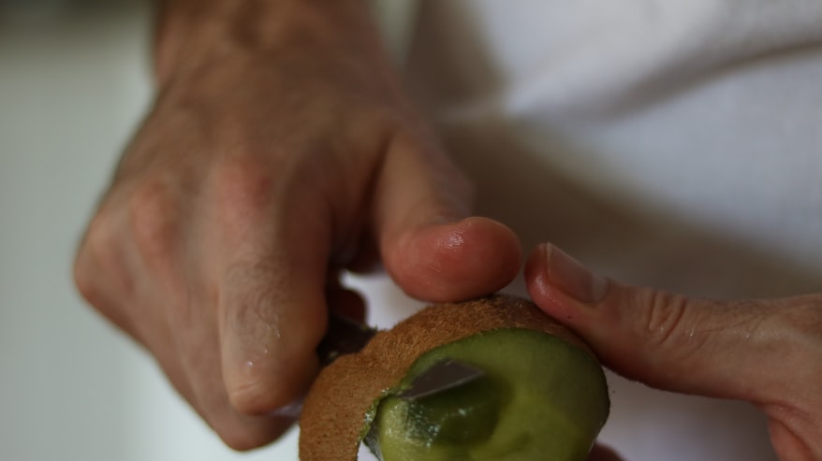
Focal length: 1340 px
> Give me the depth of the peeled fruit near 496,421.
(A) 174 mm
(B) 490 mm
(C) 292 mm
(C)
